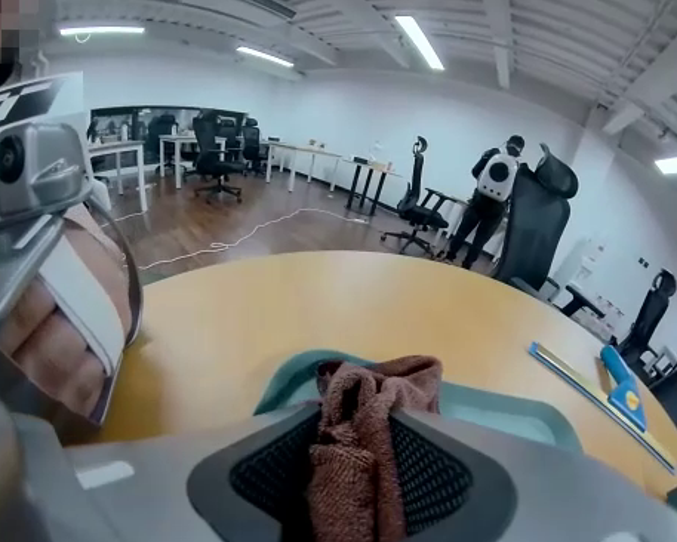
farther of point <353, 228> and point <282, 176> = point <282, 176>
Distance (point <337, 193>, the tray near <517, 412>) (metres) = 4.7
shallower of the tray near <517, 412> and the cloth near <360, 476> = cloth
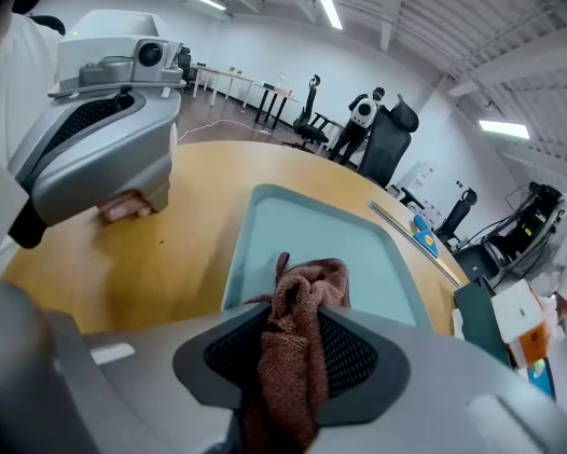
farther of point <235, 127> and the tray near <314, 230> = point <235, 127>
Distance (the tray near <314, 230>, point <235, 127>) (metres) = 3.0
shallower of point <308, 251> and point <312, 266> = point <312, 266>
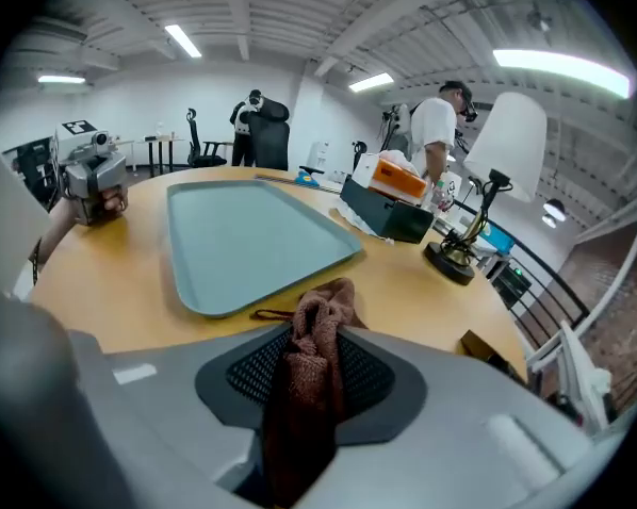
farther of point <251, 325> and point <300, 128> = point <300, 128>
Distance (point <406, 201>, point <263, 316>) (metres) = 0.4
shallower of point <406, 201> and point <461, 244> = point <461, 244>
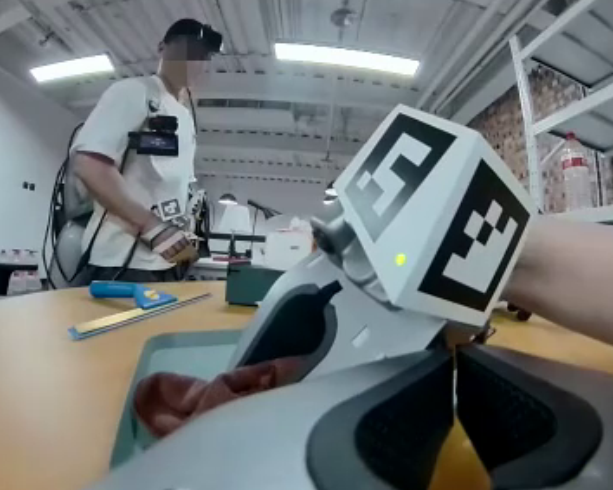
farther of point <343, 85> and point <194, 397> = point <343, 85>
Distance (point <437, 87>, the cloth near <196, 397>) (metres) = 3.5
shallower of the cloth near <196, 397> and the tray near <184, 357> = cloth
